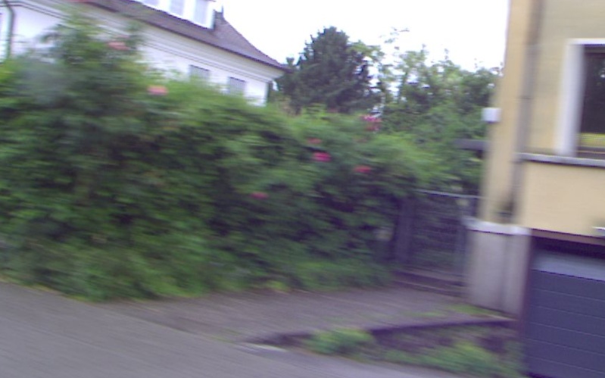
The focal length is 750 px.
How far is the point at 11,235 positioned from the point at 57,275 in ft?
3.41

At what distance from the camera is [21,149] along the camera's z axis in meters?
9.17

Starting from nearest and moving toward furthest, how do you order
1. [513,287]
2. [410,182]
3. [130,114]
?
[130,114] < [513,287] < [410,182]

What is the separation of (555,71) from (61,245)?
6553 millimetres

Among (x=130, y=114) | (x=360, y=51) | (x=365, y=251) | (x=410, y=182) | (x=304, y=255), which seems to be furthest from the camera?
(x=360, y=51)

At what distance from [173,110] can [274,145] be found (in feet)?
6.48

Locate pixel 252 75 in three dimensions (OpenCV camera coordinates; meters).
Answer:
(-1.89, -4.32, 30.39)

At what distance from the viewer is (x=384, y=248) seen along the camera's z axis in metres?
13.3

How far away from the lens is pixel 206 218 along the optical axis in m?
9.89

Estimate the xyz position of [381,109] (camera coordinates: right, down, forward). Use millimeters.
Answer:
(4646, -4413, 43302)

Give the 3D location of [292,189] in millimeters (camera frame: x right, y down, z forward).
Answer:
(-108, 3, 10441)

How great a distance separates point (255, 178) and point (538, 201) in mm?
3863

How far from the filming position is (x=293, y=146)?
11.5 metres

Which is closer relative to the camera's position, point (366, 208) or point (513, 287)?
point (513, 287)

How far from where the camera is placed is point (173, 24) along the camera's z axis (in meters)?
27.2

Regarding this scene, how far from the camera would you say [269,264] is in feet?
35.0

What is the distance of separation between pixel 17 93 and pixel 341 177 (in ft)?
14.9

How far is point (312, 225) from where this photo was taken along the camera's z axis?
38.7 feet

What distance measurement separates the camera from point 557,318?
9695mm

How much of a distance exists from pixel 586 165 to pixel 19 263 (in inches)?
275

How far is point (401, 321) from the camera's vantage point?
864 cm

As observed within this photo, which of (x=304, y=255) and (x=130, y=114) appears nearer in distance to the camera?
(x=130, y=114)

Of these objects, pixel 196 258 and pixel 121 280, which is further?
pixel 196 258
